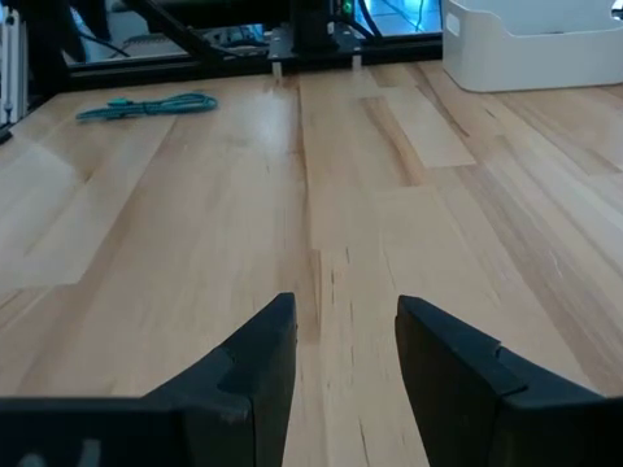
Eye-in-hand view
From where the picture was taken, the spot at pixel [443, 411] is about 7.8 cm away.
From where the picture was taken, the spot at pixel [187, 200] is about 31.6 cm away.
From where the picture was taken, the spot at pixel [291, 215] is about 29.1 cm away.
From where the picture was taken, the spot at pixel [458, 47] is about 46.0 cm away.
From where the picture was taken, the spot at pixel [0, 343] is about 21.4 cm away.
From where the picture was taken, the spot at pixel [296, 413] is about 17.3 cm away.
